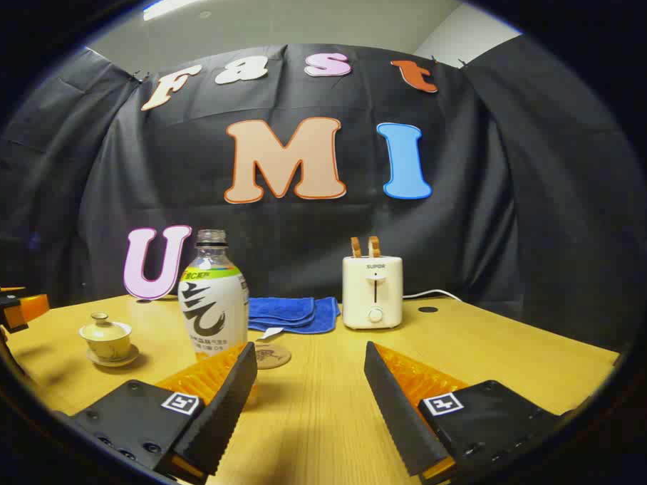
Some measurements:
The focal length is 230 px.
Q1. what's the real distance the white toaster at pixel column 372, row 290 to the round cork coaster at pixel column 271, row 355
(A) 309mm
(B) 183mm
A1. (A) 309mm

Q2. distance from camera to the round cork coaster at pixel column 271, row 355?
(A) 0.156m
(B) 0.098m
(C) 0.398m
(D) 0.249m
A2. (C) 0.398m

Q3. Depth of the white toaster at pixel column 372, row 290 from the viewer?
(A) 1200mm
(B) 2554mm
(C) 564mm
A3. (C) 564mm

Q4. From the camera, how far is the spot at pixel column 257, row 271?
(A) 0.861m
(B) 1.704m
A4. (A) 0.861m

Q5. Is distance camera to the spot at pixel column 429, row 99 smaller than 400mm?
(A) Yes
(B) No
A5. (B) No

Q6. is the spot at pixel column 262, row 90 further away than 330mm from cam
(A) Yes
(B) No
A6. (A) Yes

